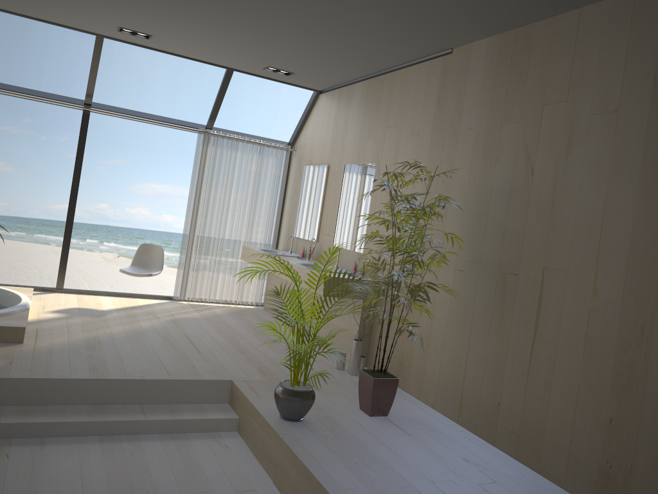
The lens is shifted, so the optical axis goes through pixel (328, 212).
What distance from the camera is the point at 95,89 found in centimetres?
1580

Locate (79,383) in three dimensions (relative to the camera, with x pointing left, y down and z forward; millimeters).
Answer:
(1616, 1100, 3681)

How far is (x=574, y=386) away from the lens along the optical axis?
10.3ft

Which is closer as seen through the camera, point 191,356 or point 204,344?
point 191,356

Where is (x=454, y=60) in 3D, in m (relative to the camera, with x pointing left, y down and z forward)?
(-1.00, -1.21, 4.52)

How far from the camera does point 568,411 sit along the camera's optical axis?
10.3 ft

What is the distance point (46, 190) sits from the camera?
50.5 feet

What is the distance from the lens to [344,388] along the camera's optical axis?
14.3 ft

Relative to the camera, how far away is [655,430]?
2697 mm

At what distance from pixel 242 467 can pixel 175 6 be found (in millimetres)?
3435

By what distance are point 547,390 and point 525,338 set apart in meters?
0.32

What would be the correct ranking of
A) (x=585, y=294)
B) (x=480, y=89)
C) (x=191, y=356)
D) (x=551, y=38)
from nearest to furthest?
(x=585, y=294) → (x=551, y=38) → (x=480, y=89) → (x=191, y=356)

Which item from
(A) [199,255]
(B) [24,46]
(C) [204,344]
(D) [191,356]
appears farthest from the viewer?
(B) [24,46]

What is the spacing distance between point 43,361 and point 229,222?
3.33 m

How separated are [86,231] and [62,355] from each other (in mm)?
12773

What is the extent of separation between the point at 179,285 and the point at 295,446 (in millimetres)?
4003

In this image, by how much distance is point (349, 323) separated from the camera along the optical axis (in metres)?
5.18

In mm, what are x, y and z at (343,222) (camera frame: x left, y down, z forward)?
(-149, 97, 5856)

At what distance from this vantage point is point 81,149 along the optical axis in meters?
6.35

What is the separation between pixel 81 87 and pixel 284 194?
10812mm

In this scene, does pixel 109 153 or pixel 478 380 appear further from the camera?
pixel 109 153

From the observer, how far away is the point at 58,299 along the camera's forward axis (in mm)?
5974

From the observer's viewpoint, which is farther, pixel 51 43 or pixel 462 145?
pixel 51 43
